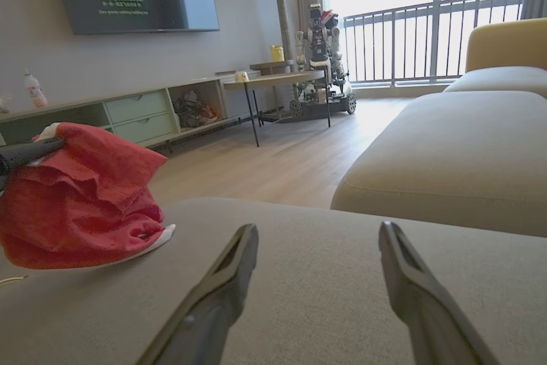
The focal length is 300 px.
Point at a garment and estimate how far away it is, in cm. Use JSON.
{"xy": [80, 206], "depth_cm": 33.3}
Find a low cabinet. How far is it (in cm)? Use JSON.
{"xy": [124, 114], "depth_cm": 184.5}
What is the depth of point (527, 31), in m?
1.897
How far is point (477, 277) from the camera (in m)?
0.268
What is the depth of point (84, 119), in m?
1.856
